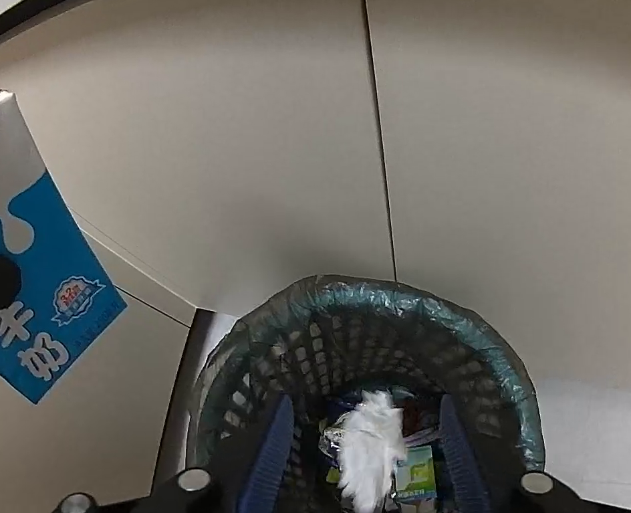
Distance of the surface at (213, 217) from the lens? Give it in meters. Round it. 0.36
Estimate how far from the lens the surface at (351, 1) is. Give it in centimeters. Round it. 13
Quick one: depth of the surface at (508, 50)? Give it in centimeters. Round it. 13
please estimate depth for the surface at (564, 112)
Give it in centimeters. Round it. 14
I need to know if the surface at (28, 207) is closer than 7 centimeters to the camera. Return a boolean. False
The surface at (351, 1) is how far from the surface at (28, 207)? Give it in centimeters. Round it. 13
